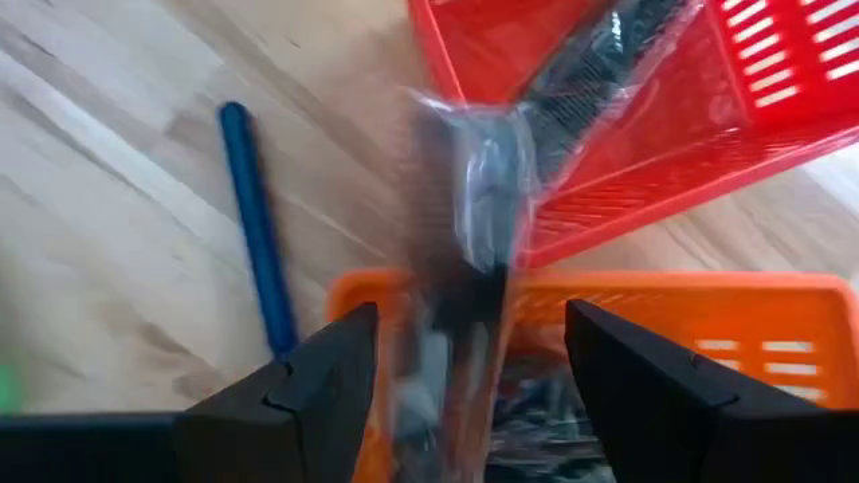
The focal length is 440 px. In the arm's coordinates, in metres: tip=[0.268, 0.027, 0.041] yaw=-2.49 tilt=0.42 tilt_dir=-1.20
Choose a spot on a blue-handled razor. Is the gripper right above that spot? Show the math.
Blue-handled razor: at (258, 223)
Where the gripper would land: (480, 316)
Offset right in the image ≈ -0.067 m
Offset up in the image ≈ 0.027 m
Image right, in the arm's axes = (cos(yaw), sin(yaw)) = (cos(-2.49), sin(-2.49)) = (-0.795, -0.606)
Image up, in the arm's axes = (-sin(yaw), cos(yaw)) = (0.606, -0.795)
Move = offset right × image right + offset up × image up = -0.067 × (-0.795, -0.606) + 0.027 × (0.606, -0.795) = (0.070, 0.019) m
Target = tip + move = (0.268, 0.027) + (0.070, 0.019) = (0.338, 0.046) m
Distance to move = √(0.070² + 0.019²) = 0.073 m
Lined up (within 0.02 m)? 0.073 ≥ 0.02, so no
